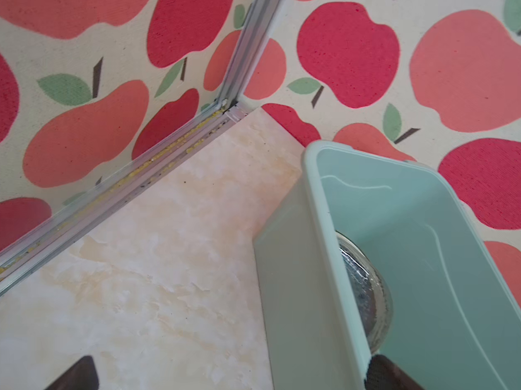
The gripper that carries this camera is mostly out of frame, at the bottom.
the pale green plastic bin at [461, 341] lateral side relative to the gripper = right
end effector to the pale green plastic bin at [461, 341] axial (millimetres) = 179
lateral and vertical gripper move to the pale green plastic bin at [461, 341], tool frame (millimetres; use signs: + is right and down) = (292, 209)
